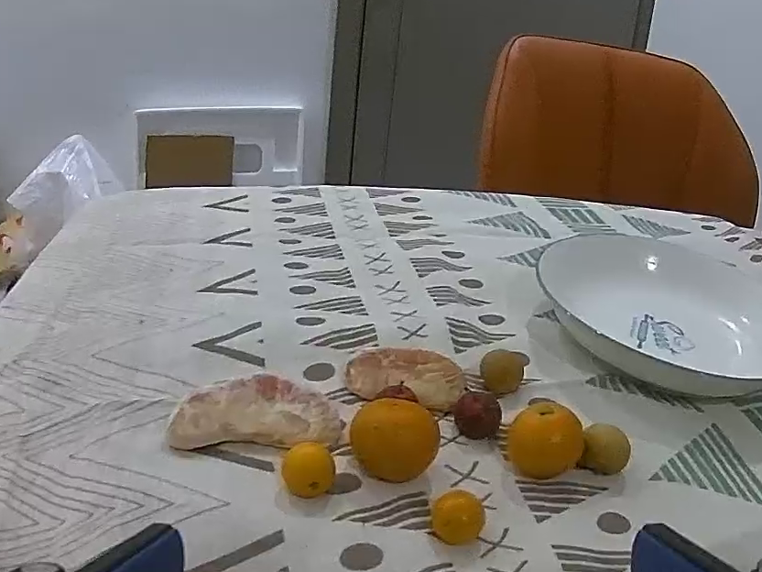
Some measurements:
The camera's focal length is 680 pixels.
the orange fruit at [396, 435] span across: 43 mm
